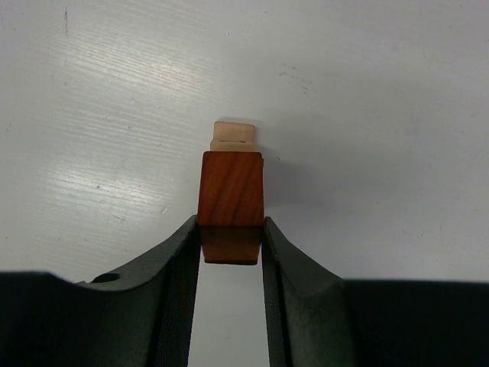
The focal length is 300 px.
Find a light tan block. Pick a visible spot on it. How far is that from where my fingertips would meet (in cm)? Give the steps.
Where the fingertips would meet: at (231, 221), depth ≈ 14.9 cm
Light tan block: at (226, 131), depth ≈ 22.5 cm
Ahead = object depth - fingertip depth = 22.5 - 14.9 = 7.6 cm
Right of the fingertips ≈ -0.7 cm
Down from the fingertips ≈ -5.8 cm
Total distance = sqrt(ahead^2 + right^2 + down^2) = sqrt(7.6^2 + (-0.7)^2 + (-5.8)^2) = 9.6 cm
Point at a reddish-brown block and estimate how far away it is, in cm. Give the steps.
Position in the image: (231, 177)
Edges: (200, 189), (262, 189)
Size in the image = 262 - 200 = 62 px
True size ≈ 2.9 cm
Depth = focal length * true size / size in the image = 300 * 2.9 / 62 = 14.0 cm
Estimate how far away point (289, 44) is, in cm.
22.7
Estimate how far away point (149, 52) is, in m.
0.224
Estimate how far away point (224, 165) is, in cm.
14.7
